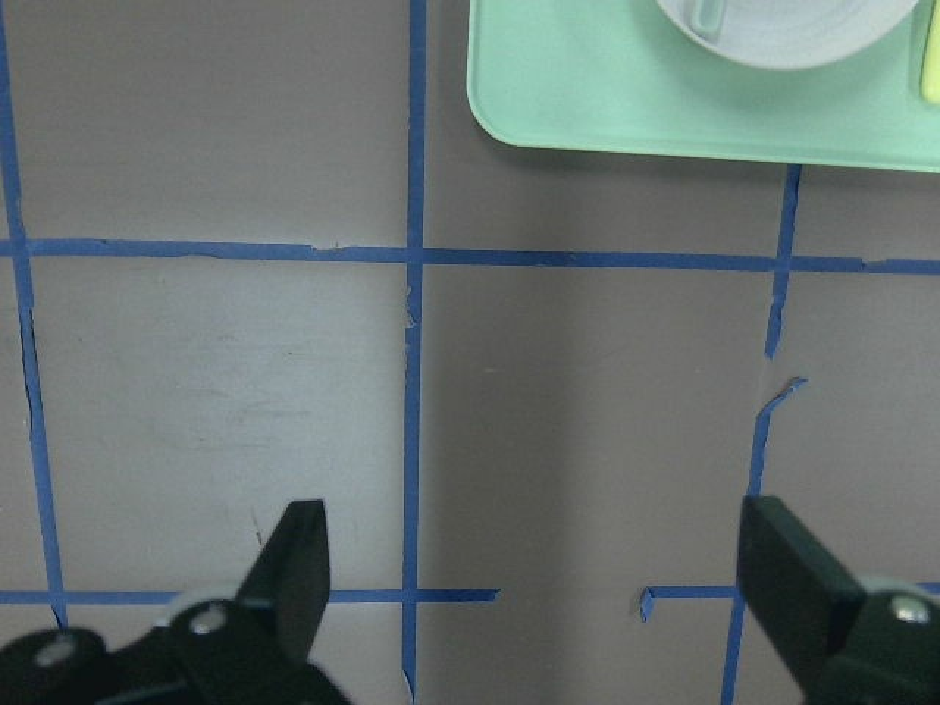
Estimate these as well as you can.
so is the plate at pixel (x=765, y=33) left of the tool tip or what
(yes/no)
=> no
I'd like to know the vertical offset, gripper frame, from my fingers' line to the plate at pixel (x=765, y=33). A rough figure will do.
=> up: 17 cm
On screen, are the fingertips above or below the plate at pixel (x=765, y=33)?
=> below
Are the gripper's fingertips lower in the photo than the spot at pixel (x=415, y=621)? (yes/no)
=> no
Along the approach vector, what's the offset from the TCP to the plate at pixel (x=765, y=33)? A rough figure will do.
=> 29 cm
